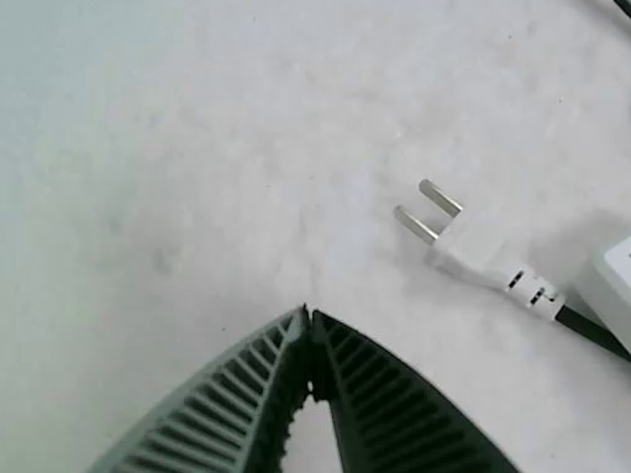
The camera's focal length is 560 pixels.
Quick one: depth of the surface at x=142, y=394? Tell me briefly.
Looks like 16.8 cm.
Judging from the image, how far is the surface at x=579, y=343 from the surface at x=69, y=378? Tell me briefly.
About 14.6 cm.
checking depth order, the surface at x=299, y=339 or the surface at x=563, y=180 nearer the camera? Tell me briefly.
The surface at x=299, y=339, it seems.
What is the depth value of the surface at x=568, y=122? Tell me briefly.
Maybe 15.3 cm.
what depth is the surface at x=69, y=378 at
Tell me briefly.
Looks like 17.5 cm.
